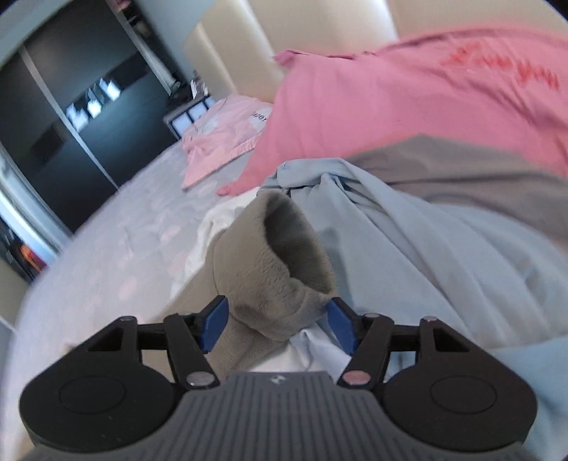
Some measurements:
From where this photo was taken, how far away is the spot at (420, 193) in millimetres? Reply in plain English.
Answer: Estimated at 231 millimeters.
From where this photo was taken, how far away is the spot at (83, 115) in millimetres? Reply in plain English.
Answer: Estimated at 1653 millimeters.
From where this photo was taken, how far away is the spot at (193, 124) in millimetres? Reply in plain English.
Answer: Estimated at 1178 millimeters.
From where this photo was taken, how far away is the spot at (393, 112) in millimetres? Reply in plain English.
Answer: Estimated at 290 millimeters.
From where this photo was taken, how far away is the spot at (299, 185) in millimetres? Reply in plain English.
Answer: Estimated at 346 millimeters.
